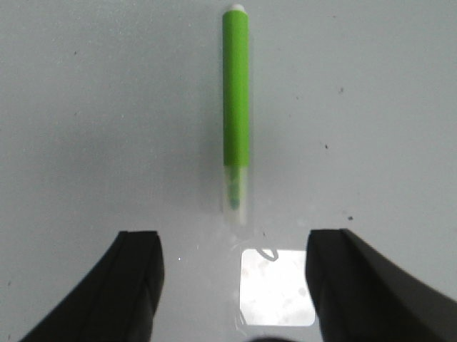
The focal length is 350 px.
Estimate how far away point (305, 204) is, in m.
0.230
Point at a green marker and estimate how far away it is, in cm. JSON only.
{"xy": [235, 21], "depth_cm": 21.8}
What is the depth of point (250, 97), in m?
0.231
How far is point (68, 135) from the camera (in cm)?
22.4
